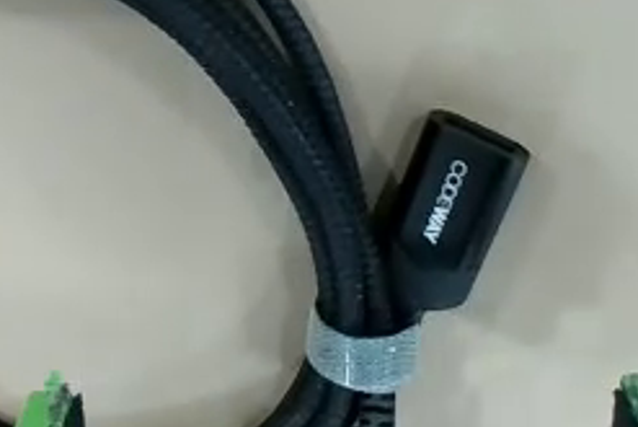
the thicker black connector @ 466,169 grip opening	17 millimetres.
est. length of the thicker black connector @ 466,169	32 millimetres.
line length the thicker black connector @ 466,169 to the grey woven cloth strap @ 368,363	36 millimetres.
